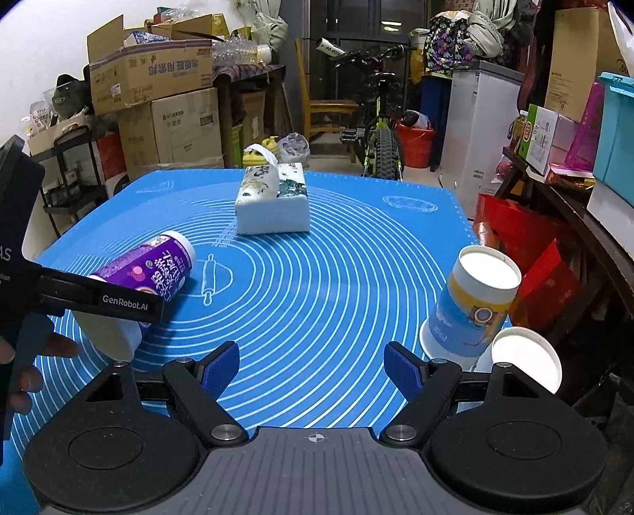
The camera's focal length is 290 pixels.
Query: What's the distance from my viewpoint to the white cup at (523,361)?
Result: ~12.9 cm
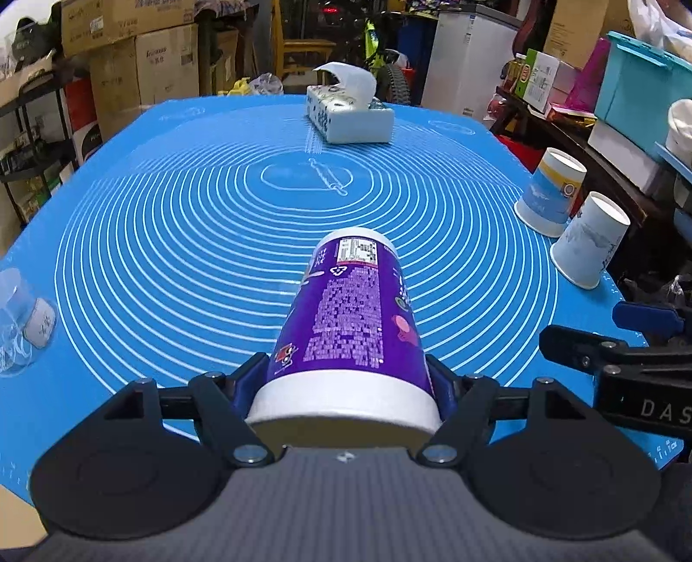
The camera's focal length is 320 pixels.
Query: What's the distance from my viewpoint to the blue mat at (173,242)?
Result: ~23.8 cm
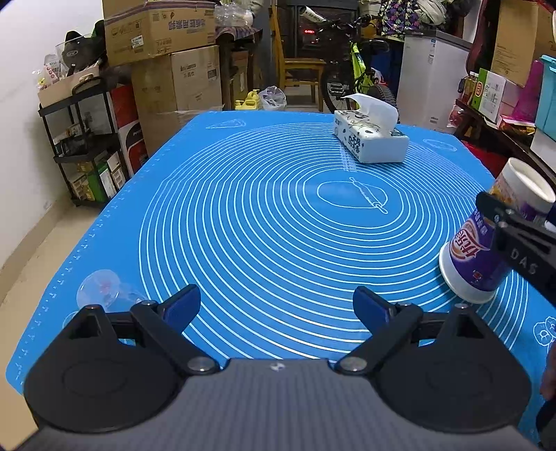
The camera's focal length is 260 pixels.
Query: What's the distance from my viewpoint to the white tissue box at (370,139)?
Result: ~36.5 cm
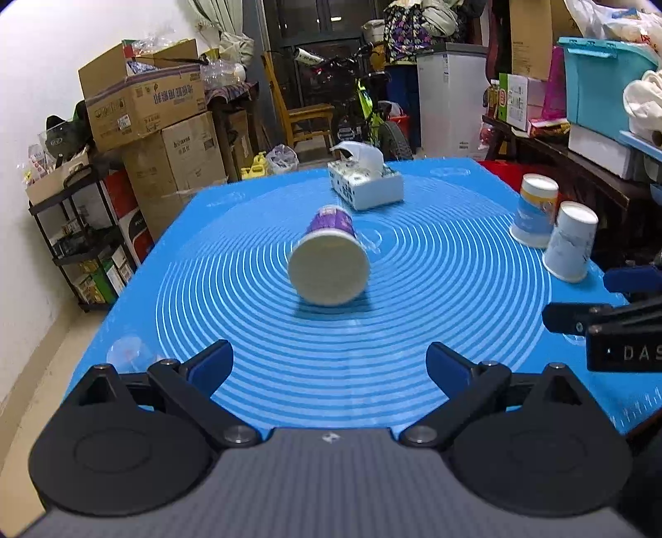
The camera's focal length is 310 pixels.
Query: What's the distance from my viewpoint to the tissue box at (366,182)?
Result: ~46.8 cm
